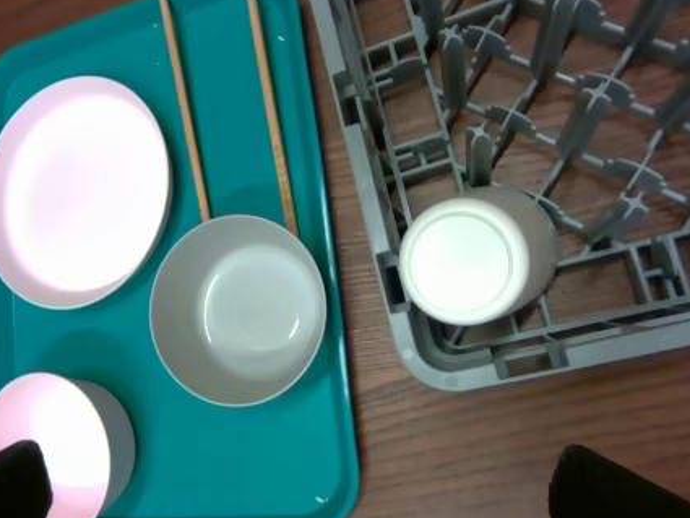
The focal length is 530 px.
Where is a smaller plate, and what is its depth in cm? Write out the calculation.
Pixel: (77, 190)
Opposite edges: (75, 78), (75, 306)
Apparent size = 306 − 78 = 228 px
Actual size ≈ 18.3 cm
Depth = focal length × actual size ÷ apparent size = 530 × 18.3 ÷ 228 = 42.5 cm
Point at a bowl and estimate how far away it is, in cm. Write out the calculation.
Pixel: (239, 299)
Opposite edges: (238, 216), (238, 405)
Apparent size = 405 − 216 = 189 px
Actual size ≈ 12.2 cm
Depth = focal length × actual size ÷ apparent size = 530 × 12.2 ÷ 189 = 34.2 cm
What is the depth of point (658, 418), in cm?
29.3
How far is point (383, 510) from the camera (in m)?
0.338
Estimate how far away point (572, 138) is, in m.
0.282
